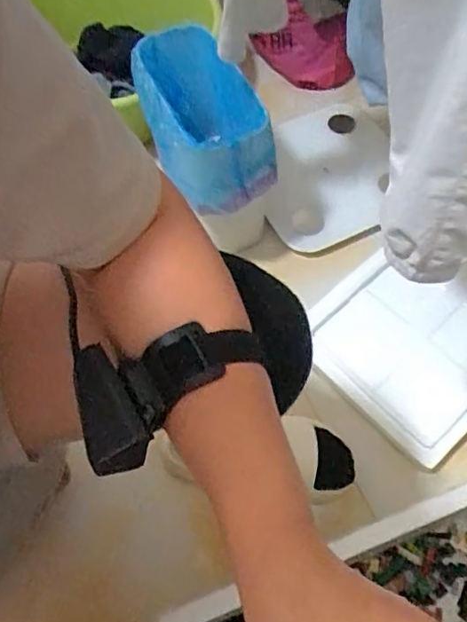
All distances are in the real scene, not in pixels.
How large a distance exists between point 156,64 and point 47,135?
65.1 cm

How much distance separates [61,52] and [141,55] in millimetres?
632

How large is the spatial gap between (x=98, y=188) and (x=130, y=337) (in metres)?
0.085

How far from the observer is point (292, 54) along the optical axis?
1041mm

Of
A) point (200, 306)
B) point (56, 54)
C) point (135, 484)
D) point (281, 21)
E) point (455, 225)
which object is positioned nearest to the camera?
point (56, 54)

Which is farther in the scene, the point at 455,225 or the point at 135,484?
the point at 135,484

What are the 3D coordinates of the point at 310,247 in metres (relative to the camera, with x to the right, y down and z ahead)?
(0.133, -0.111, 0.978)

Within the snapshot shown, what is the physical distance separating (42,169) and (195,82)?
2.033 feet

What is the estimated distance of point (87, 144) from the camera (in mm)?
306

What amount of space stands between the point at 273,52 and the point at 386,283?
0.512 meters

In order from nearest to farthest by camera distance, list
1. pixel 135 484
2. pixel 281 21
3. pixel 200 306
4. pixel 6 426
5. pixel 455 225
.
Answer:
pixel 200 306 → pixel 455 225 → pixel 6 426 → pixel 135 484 → pixel 281 21

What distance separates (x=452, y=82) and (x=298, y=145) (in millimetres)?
797

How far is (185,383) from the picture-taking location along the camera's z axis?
313 millimetres

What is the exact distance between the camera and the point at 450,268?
0.428 metres

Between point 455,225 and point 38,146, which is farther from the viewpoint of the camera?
point 455,225

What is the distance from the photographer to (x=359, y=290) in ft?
3.051

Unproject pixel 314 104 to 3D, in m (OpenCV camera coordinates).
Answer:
(0.160, -0.408, 1.106)

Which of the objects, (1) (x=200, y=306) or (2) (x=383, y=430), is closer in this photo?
(1) (x=200, y=306)

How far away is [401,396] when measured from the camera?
0.838 m

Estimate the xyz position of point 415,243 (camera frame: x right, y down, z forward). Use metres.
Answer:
(0.136, -0.050, 0.418)

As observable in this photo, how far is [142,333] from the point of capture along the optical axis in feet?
1.055

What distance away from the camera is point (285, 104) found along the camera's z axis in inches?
44.67

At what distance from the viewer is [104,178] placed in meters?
0.316
